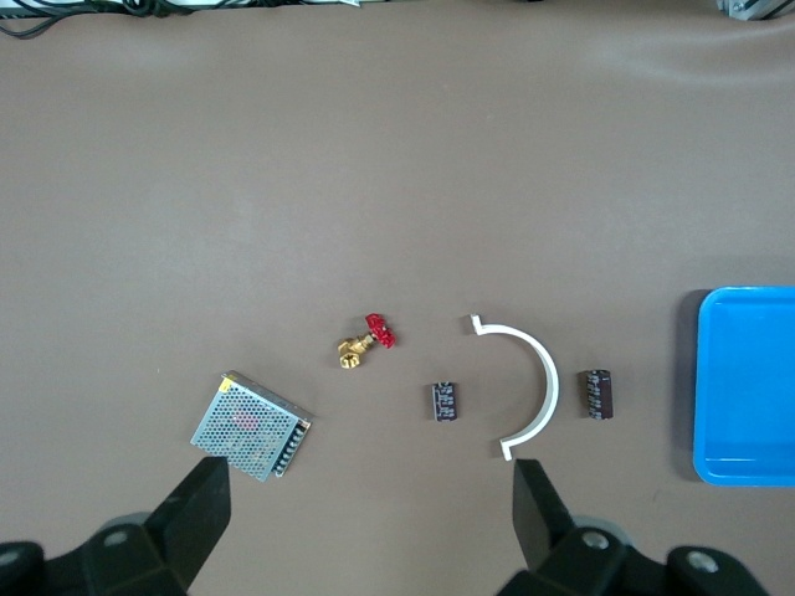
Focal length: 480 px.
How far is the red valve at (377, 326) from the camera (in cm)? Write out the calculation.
Physical size: about 4.8 cm
Edges: (370, 315), (390, 346)
Size in the image = sqrt((390 - 370)^2 + (346 - 315)^2) = 37 px
Distance from the camera = focal length * physical size / size in the image = 480 * 4.8 / 37 = 62.3 cm
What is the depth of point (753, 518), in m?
0.66
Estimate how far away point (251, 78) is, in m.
0.63
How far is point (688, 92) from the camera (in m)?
0.64
